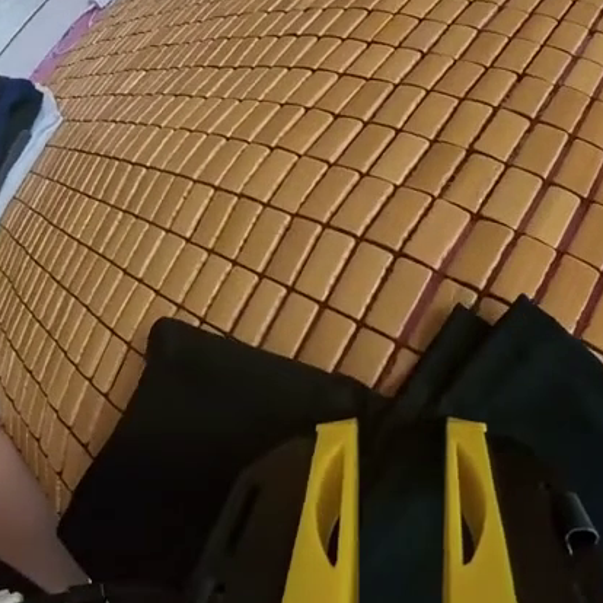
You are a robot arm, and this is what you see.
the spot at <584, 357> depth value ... 15.5 centimeters
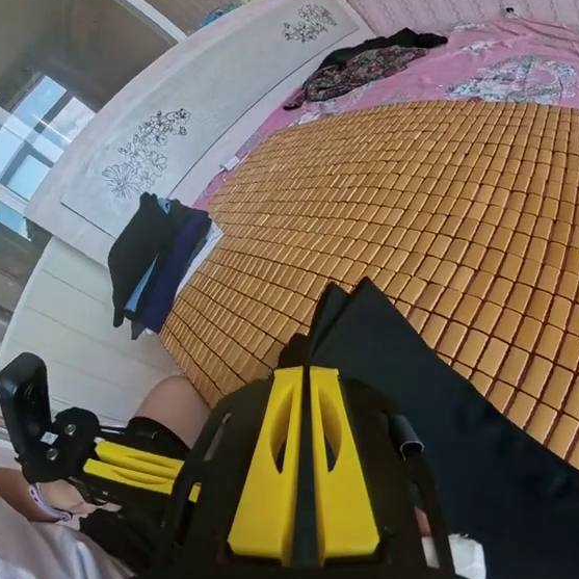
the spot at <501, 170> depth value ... 39.7 centimeters
